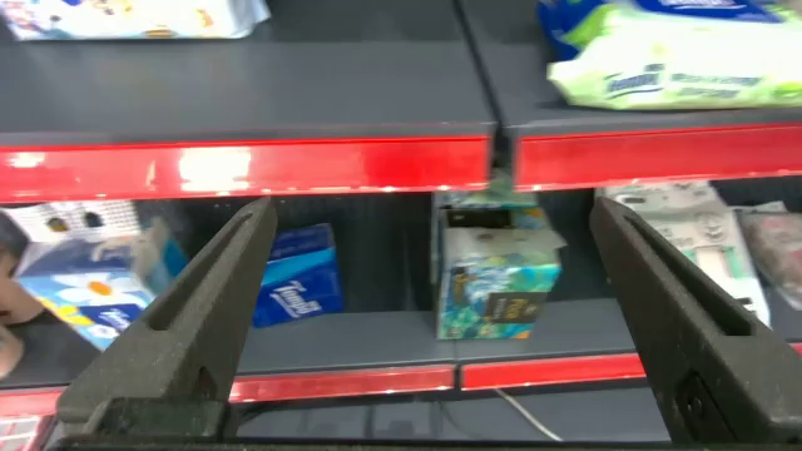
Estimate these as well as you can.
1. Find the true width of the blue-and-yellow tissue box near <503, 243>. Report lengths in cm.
around 13.7 cm
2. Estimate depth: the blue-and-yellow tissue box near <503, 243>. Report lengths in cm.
around 48.9 cm
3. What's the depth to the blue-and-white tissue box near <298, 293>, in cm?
around 60.2 cm
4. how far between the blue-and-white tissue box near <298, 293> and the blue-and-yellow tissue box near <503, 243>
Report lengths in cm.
around 30.0 cm
